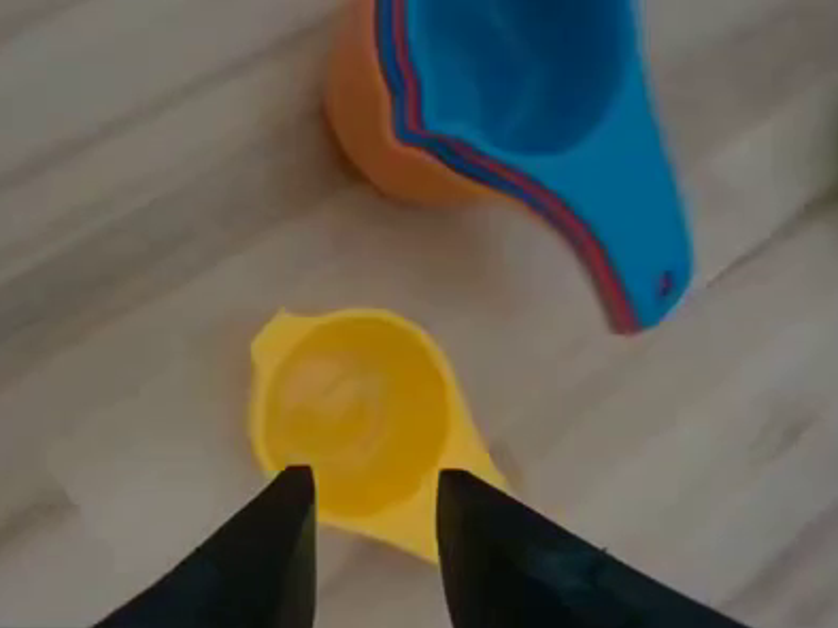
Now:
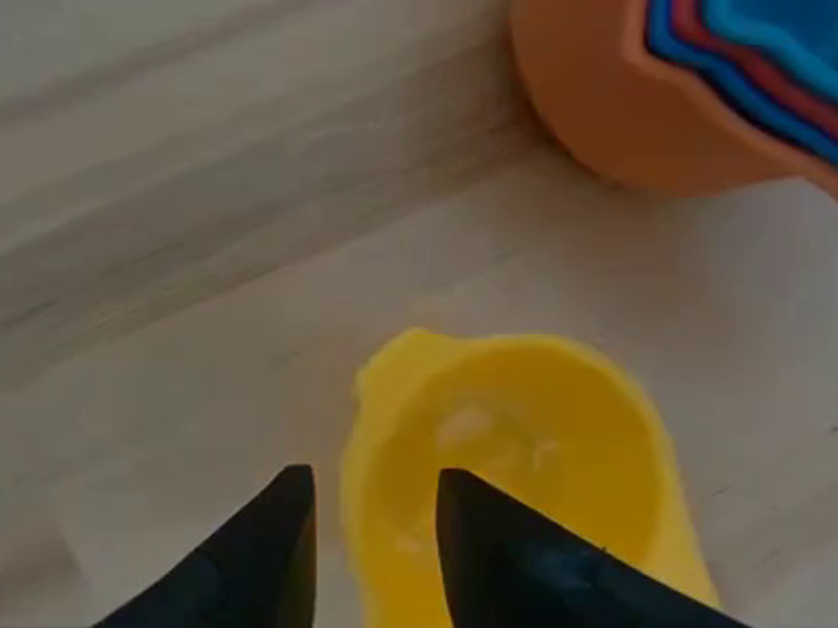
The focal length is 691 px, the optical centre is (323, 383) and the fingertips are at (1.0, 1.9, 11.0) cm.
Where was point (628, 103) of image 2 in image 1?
[396, 161]
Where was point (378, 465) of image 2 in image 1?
[269, 403]
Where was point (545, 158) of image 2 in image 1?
[359, 187]
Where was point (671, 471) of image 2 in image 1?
[449, 389]
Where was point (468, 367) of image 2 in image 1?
[320, 334]
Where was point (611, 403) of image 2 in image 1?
[409, 348]
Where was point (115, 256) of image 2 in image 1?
[70, 284]
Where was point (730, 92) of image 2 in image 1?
[447, 159]
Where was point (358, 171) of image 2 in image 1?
[233, 207]
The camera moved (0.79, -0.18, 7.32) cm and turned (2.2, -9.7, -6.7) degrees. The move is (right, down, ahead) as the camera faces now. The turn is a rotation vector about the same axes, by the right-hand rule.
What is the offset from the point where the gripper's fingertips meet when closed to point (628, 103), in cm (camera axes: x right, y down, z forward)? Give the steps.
Match in image 1: (396, 161)
Lens distortion: small
Corrected for the turn = (396, 161) rotated by (-2.2, 9.7, 6.7) degrees = (541, 200)
Disparity in y = 200 − 103 = 97 px
Pixels from centre = 200 − 383 = -183 px
Depth = (focal length × move down − pixels from centre × move ahead) ÷ disparity = (691 × (-0.18) − (-183) × 7.32) ÷ 97 = (-124.38 − (-1339.56)) ÷ 97 = 1215.18 ÷ 97 = 12.5 cm
Right of the camera = (x − centre x) × depth ÷ focal length = (628 − 323) × 12.5 ÷ 691 = 5.5 cm
Down from the camera = (y − centre y) × depth ÷ focal length = (103 − 383) × 12.5 ÷ 691 = -5.1 cm
From the fingertips = (right, down, depth) − fingertips = (5.5, -5.1, 12.5) − (1.0, 1.9, 11.0) = (4.5, -7.0, 1.5) cm
Between the fingers? no
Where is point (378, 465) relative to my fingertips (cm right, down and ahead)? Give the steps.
Match in image 1: (269, 403)
Lens distortion: small
Corrected for the turn = (269, 403) rotated by (-2.2, 9.7, 6.7) degrees = (382, 430)
Disparity in y = 430 − 465 = -35 px
Pixels from centre = 430 − 383 = 47 px
Depth = (focal length × move down − pixels from centre × move ahead) ÷ disparity = (691 × (-0.18) − 47 × 7.32) ÷ (-35) = (-124.38 − 344.04) ÷ (-35) = -468.42 ÷ (-35) = 13.4 cm
Right of the camera = (x − centre x) × depth ÷ focal length = (378 − 323) × 13.4 ÷ 691 = 1.1 cm
Down from the camera = (y − centre y) × depth ÷ focal length = (465 − 383) × 13.4 ÷ 691 = 1.6 cm
From the fingertips = (right, down, depth) − fingertips = (1.1, 1.6, 13.4) − (1.0, 1.9, 11.0) = (0.1, -0.3, 2.4) cm
Between the fingers? no
